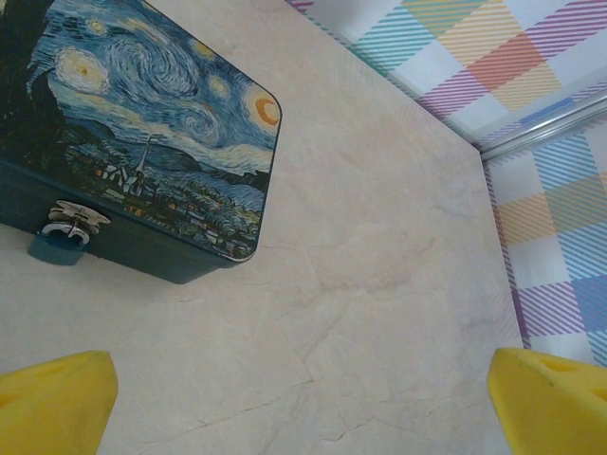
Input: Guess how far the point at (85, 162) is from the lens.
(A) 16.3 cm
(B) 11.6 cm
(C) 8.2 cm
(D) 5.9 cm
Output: A
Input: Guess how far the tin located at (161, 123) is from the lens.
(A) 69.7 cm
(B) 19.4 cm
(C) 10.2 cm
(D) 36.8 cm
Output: B
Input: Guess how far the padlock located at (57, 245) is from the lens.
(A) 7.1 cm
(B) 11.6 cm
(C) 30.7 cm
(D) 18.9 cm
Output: D
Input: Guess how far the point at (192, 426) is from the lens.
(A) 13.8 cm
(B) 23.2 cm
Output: B
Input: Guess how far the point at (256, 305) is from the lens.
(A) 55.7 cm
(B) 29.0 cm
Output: B
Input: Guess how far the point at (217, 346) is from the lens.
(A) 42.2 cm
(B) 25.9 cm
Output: B
